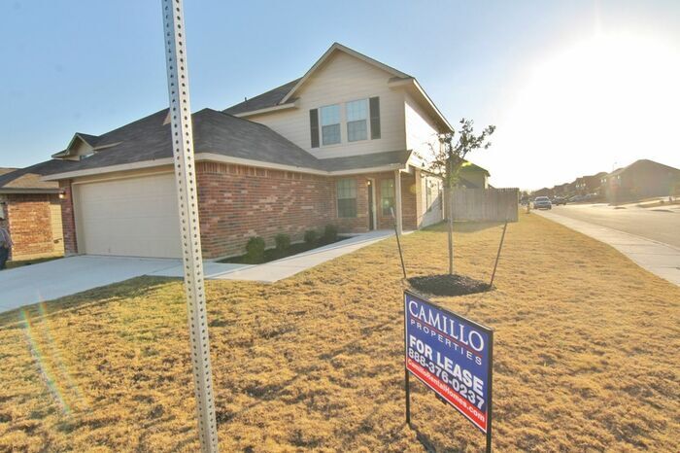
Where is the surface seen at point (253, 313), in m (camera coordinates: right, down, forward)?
(-1.26, 1.26, 4.95)

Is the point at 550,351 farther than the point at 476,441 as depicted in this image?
Yes

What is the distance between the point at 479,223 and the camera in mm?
20672

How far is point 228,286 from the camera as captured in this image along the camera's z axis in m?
6.40

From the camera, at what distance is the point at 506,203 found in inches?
836

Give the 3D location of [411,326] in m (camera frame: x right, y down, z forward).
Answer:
(0.53, 0.73, 2.51)

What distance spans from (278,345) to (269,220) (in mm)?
7790

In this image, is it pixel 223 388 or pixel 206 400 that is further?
pixel 223 388

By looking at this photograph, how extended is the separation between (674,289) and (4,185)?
21.3 meters

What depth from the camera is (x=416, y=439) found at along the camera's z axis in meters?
2.36

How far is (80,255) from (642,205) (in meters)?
54.1

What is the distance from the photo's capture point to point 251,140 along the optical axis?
40.9 ft

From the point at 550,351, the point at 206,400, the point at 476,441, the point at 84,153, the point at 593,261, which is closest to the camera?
the point at 206,400

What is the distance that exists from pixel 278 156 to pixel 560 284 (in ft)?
31.1

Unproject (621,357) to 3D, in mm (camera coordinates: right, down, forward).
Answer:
(2825, 1312, 3420)

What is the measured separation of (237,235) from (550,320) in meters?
8.02

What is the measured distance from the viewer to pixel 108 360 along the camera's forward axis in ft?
12.0

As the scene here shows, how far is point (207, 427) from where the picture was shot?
1.71m

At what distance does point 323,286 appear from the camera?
626 cm

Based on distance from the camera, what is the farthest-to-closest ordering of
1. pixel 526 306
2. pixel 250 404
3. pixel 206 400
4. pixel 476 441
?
pixel 526 306 > pixel 250 404 > pixel 476 441 > pixel 206 400

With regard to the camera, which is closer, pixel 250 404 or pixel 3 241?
pixel 250 404

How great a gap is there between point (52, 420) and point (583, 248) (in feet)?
40.1

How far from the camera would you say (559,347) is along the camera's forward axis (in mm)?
3664
